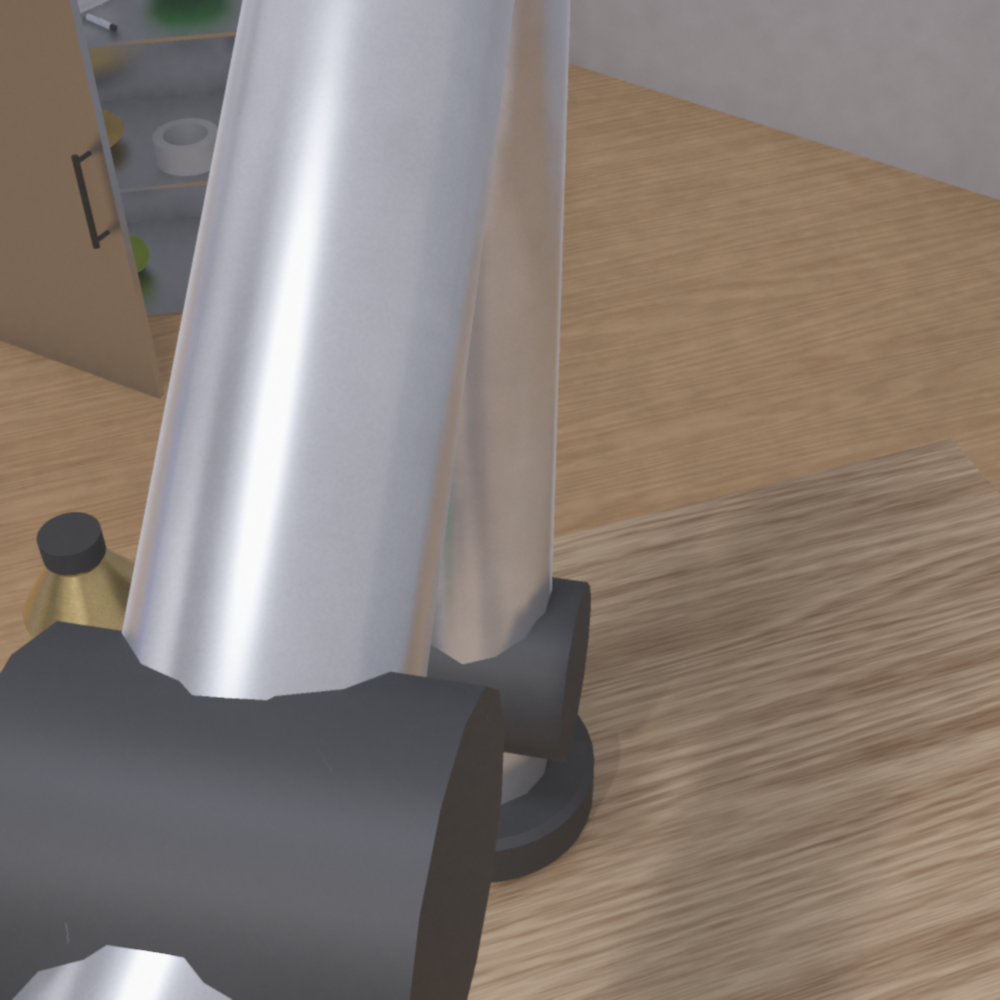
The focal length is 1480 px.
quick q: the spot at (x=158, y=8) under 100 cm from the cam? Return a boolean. False
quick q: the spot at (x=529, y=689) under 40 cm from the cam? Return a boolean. False
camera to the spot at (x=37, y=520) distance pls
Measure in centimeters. 227.9
